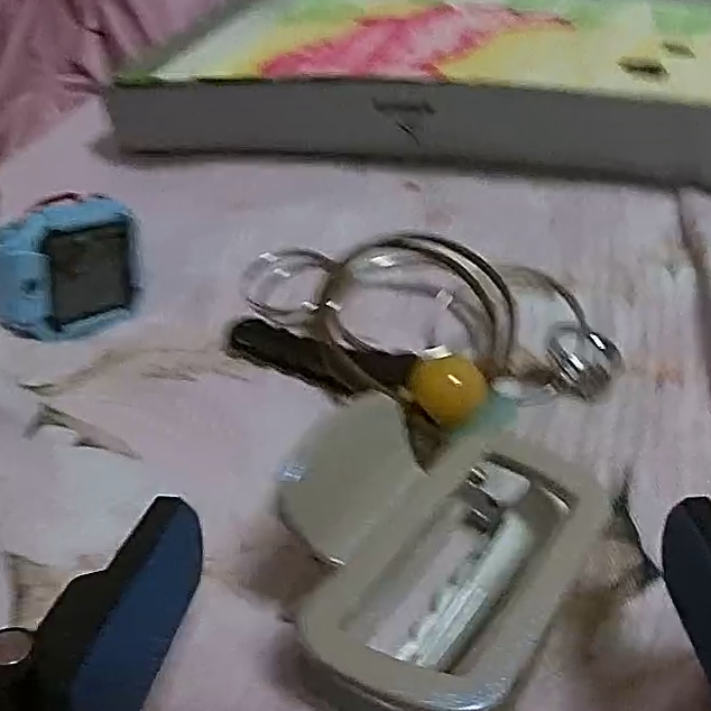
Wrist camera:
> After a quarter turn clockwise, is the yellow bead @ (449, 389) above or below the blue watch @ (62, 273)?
Below.
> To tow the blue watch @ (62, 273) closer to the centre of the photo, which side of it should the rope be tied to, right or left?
Right.
